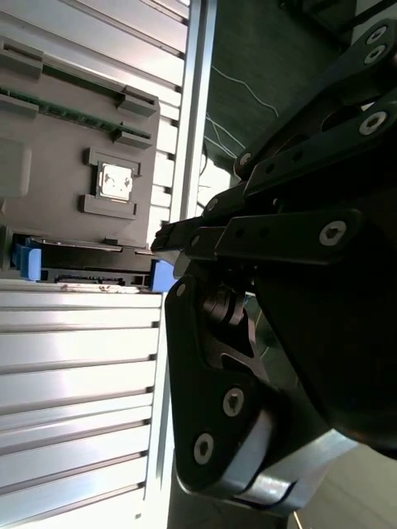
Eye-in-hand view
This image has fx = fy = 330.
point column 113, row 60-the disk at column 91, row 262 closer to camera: The disk at column 91, row 262.
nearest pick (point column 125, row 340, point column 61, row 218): Point column 61, row 218.
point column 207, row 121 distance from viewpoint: 140.6 cm.
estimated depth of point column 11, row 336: 31.0 cm.
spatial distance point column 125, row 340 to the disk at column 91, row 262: 20.4 cm.
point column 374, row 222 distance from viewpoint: 6.6 cm.
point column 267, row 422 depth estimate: 7.0 cm.
